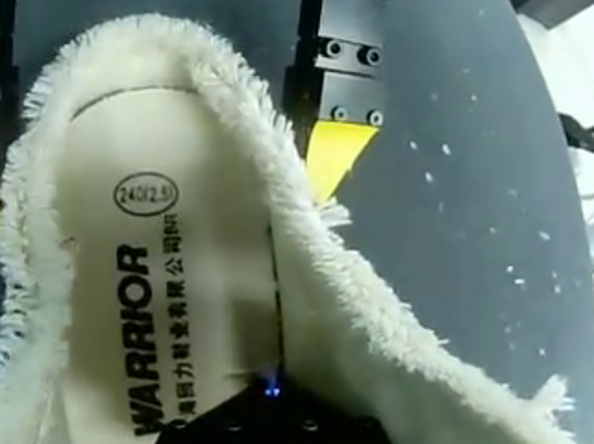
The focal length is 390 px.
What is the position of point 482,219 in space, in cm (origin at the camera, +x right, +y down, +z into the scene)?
(9.1, -0.2, 17.8)

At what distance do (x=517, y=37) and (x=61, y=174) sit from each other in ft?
1.02

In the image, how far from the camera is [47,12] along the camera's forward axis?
0.379ft

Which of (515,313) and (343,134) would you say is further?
(515,313)

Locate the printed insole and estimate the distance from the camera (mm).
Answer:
[132,295], 90 mm

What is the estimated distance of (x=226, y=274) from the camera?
0.10m

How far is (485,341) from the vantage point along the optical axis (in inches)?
6.51

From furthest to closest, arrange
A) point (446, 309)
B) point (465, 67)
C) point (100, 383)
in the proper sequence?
point (465, 67) → point (446, 309) → point (100, 383)

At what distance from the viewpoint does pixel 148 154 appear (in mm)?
96

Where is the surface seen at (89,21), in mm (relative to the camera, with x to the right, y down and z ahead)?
(-78, -80, 122)

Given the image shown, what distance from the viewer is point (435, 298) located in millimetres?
157

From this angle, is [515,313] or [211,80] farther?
[515,313]

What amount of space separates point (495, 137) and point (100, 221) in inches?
7.81

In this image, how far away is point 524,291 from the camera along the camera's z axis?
0.18 meters

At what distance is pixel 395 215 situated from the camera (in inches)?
6.15

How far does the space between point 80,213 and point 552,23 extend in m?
2.52

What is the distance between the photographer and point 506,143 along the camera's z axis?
201 millimetres

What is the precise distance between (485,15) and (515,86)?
5.9 cm
